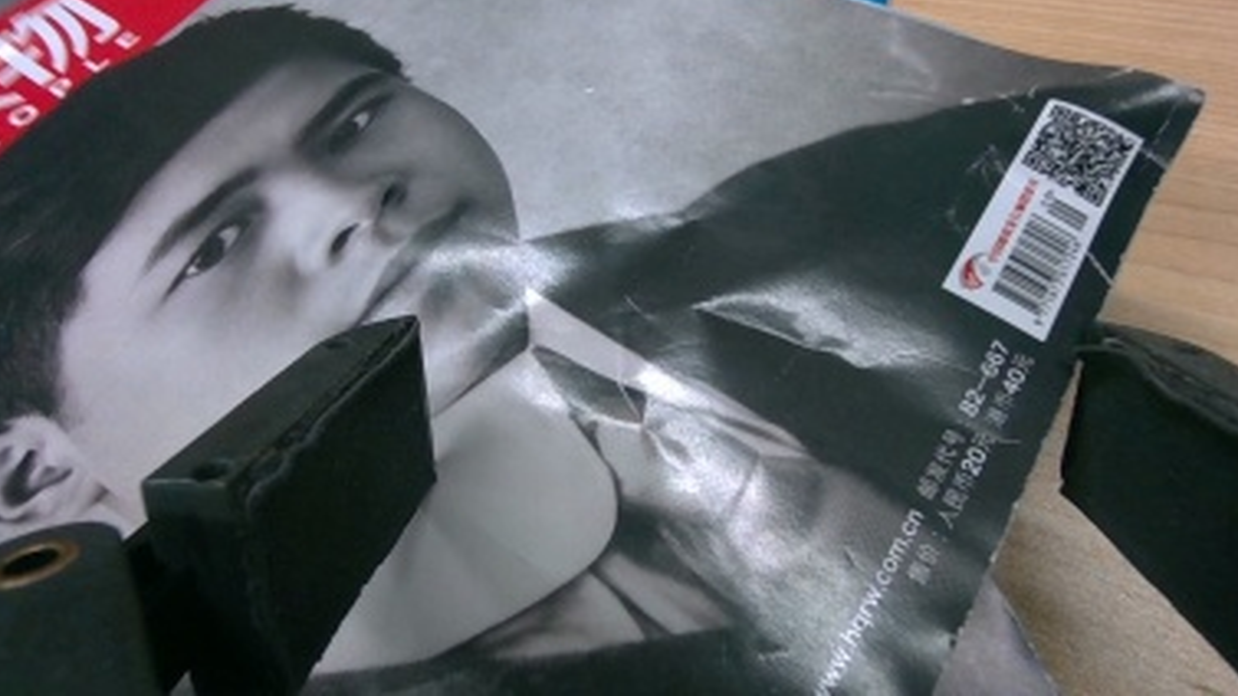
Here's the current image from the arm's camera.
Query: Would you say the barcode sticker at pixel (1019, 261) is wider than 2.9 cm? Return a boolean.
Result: false
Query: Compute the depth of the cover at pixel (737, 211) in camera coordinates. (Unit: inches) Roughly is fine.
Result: 4 in
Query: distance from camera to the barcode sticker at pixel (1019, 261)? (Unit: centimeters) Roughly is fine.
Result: 10 cm
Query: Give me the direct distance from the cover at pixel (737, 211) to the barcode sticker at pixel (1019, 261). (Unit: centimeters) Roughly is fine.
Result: 4 cm
